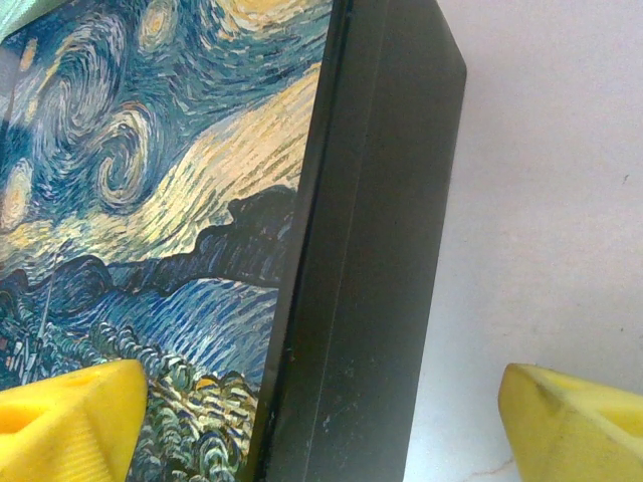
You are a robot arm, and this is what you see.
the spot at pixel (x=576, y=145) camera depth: 5.0 inches
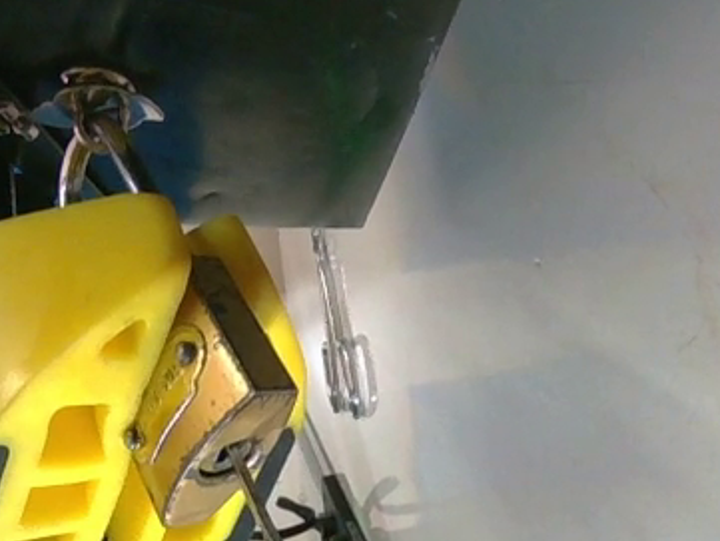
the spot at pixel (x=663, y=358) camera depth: 5.8 inches
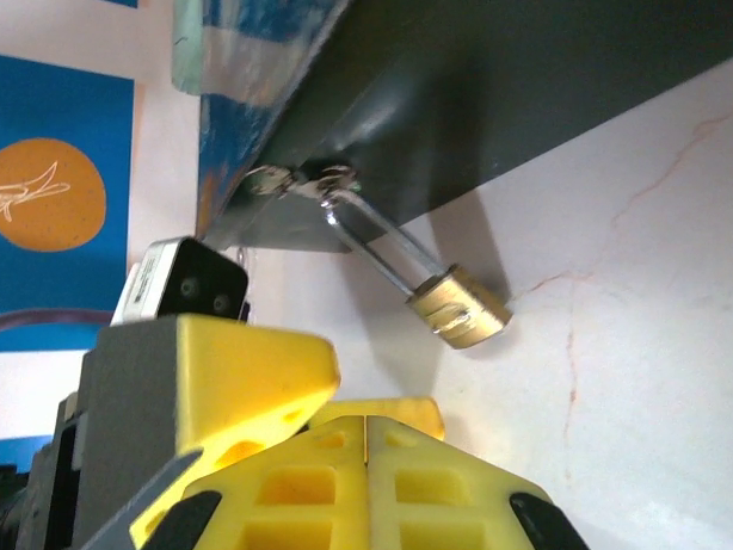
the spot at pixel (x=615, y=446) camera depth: 4.8 inches
